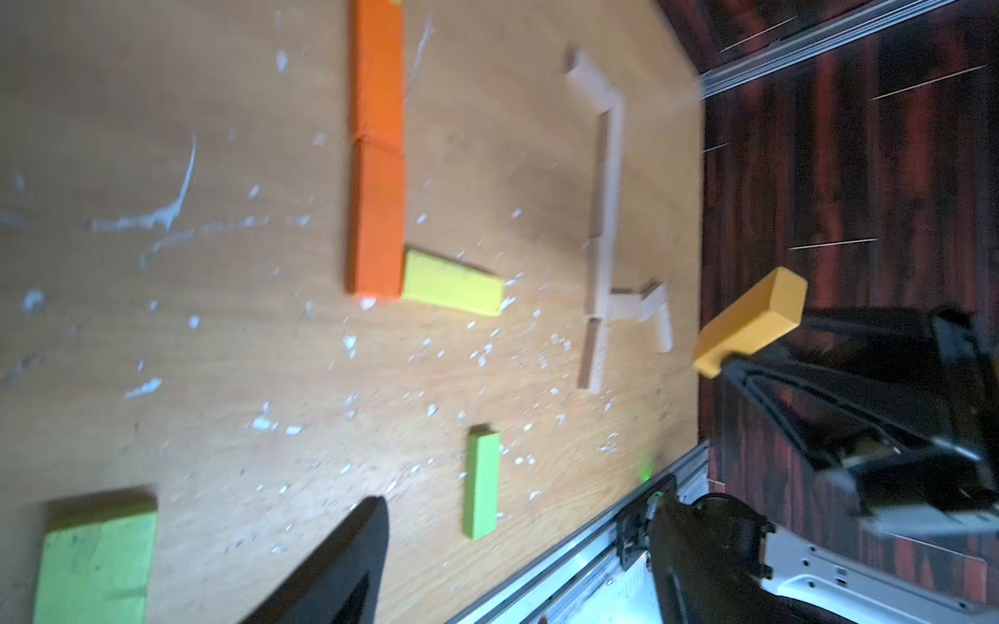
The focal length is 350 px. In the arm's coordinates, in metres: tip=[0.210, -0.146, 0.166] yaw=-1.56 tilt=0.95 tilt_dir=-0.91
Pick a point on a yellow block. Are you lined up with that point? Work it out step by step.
Yellow block: at (761, 317)
Spot straight below the gripper: (306, 420)
Error right in the image ≈ 0.136 m
Error up in the image ≈ 0.053 m
Image right, in the arm's axes = (cos(yaw), sin(yaw)) = (cos(-1.56), sin(-1.56)) = (0.011, -1.000)
Image up, in the arm's axes = (-sin(yaw), cos(yaw)) = (1.000, 0.011)
Move = error right × image right + error up × image up = 0.136 × (0.011, -1.000) + 0.053 × (1.000, 0.011) = (0.054, -0.135) m
Target = tip + move = (0.210, -0.146) + (0.054, -0.135) = (0.264, -0.281) m
Length of the move = √(0.054² + (-0.135)²) = 0.145 m
Lined up (within 0.02 m)? 0.145 ≥ 0.02, so no
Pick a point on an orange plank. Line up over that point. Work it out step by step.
Orange plank: at (380, 165)
Spot straight below the gripper: (306, 420)
Error right in the image ≈ 0.034 m
Error up in the image ≈ 0.145 m
Image right, in the arm's axes = (cos(yaw), sin(yaw)) = (cos(-1.56), sin(-1.56)) = (0.011, -1.000)
Image up, in the arm's axes = (-sin(yaw), cos(yaw)) = (1.000, 0.011)
Move = error right × image right + error up × image up = 0.034 × (0.011, -1.000) + 0.145 × (1.000, 0.011) = (0.145, -0.032) m
Target = tip + move = (0.210, -0.146) + (0.145, -0.032) = (0.355, -0.178) m
Length of the move = √(0.145² + (-0.032)²) = 0.148 m
Lined up to begin with (within 0.02 m)? 0.148 ≥ 0.02, so no
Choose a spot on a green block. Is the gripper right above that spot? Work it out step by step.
Green block: at (484, 440)
Spot straight below the gripper: (306, 420)
Error right in the image ≈ 0.128 m
Error up in the image ≈ -0.035 m
Image right, in the arm's axes = (cos(yaw), sin(yaw)) = (cos(-1.56), sin(-1.56)) = (0.011, -1.000)
Image up, in the arm's axes = (-sin(yaw), cos(yaw)) = (1.000, 0.011)
Move = error right × image right + error up × image up = 0.128 × (0.011, -1.000) + (-0.035) × (1.000, 0.011) = (-0.034, -0.128) m
Target = tip + move = (0.210, -0.146) + (-0.034, -0.128) = (0.176, -0.274) m
Length of the move = √((-0.034)² + (-0.128)²) = 0.132 m
Lined up (within 0.02 m)? 0.132 ≥ 0.02, so no
